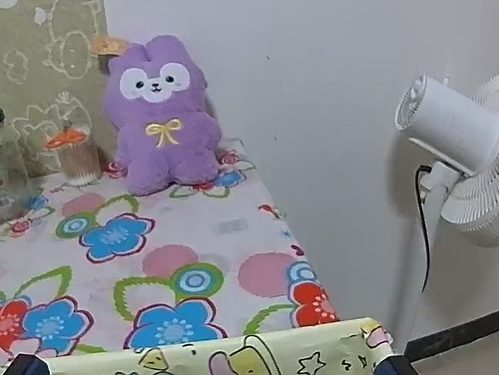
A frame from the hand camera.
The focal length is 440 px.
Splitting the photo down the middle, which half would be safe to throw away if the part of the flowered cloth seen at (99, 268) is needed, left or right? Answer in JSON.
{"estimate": "right"}
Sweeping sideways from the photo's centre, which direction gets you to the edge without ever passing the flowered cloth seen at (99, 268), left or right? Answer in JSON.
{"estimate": "right"}
